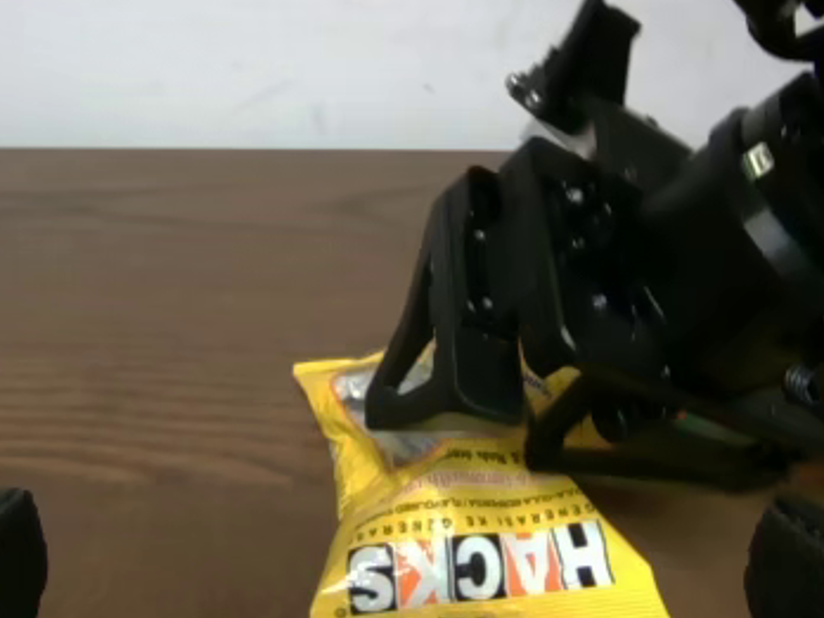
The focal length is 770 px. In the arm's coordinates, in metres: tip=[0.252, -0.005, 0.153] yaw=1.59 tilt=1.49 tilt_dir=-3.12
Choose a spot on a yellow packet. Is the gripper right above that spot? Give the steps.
Yellow packet: pixel (481, 567)
Spot straight below the gripper: below the image
Gap right in the image ~ 0.032 m
Gap up in the image ~ 0.093 m
Image right, in the arm's axes = (cos(yaw), sin(yaw)) = (cos(1.59), sin(1.59)) = (-0.019, 1.000)
Image up, in the arm's axes = (-sin(yaw), cos(yaw)) = (-1.000, -0.019)
Move = gap right * image right + gap up * image up = 0.032 * (-0.019, 1.000) + 0.093 * (-1.000, -0.019) = (-0.094, 0.030) m
Target = tip + move = (0.252, -0.005) + (-0.094, 0.030) = (0.158, 0.025) m
Distance to move = sqrt((-0.094)**2 + 0.030**2) = 0.099 m
Lined up (within 0.02 m)? 0.099 >= 0.02, so no
